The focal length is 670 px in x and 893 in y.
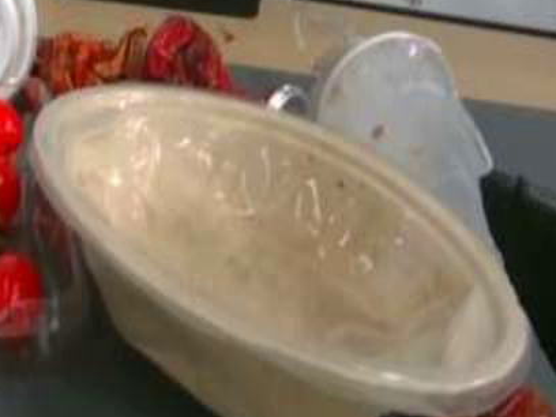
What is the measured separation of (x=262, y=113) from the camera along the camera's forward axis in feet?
1.097

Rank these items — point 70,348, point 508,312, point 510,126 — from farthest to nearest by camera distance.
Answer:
point 510,126 > point 70,348 > point 508,312

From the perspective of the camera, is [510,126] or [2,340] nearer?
[2,340]

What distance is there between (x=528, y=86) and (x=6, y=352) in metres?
0.585

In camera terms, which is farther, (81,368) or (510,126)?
(510,126)

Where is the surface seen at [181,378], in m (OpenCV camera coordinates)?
(-0.039, 0.052, 0.270)

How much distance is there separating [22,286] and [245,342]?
11.0 cm

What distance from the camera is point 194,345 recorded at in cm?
24.3

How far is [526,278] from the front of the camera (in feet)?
0.382

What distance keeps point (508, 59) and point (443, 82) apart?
0.425 meters

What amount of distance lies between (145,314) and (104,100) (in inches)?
3.79

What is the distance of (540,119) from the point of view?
0.638 meters

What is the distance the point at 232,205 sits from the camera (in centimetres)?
32.3

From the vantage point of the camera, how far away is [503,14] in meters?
3.239

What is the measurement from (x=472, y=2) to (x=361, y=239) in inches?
121.38

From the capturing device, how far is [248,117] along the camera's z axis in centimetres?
33.4

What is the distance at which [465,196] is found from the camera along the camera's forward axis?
1.098 ft

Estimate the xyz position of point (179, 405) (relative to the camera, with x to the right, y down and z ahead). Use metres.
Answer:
(-0.040, 0.061, 0.272)

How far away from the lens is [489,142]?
0.566m

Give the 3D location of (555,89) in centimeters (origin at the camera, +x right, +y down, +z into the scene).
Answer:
(27.2, -9.0, 71.9)

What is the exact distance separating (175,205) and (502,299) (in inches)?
5.63

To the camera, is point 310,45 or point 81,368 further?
point 310,45

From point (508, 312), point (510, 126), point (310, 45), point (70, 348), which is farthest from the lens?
point (310, 45)
